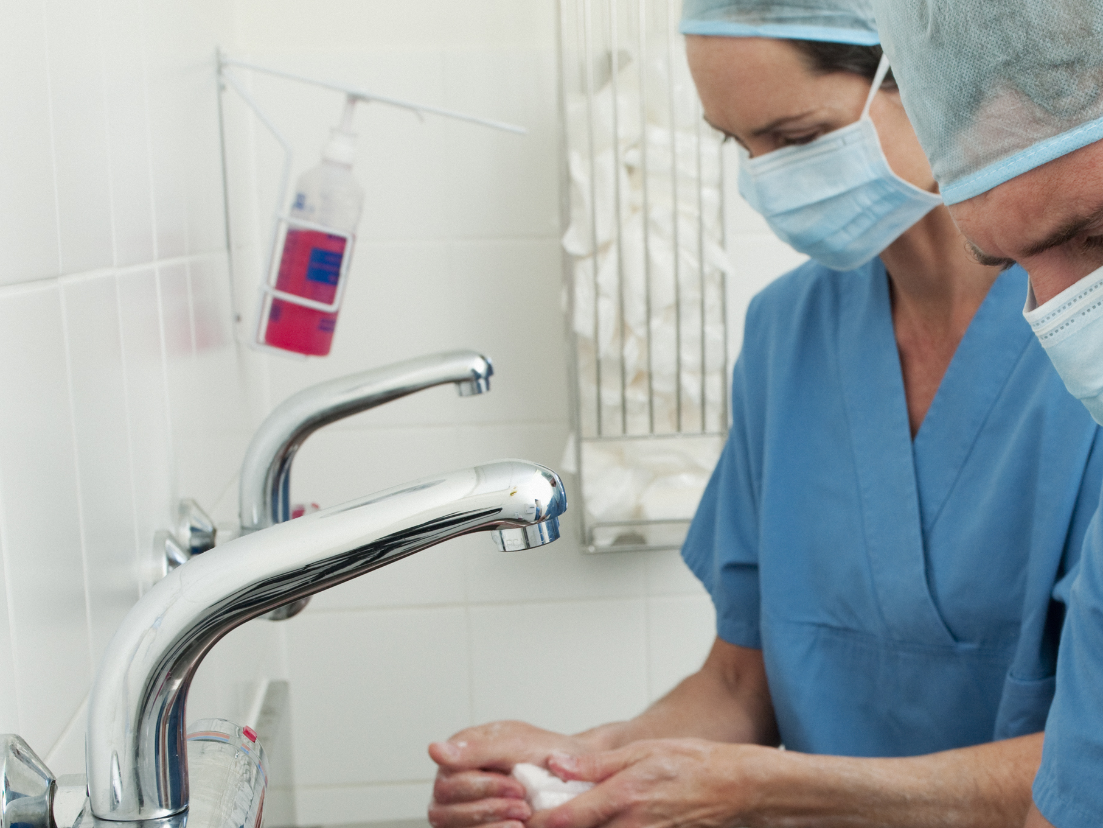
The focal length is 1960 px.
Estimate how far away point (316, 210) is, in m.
1.695
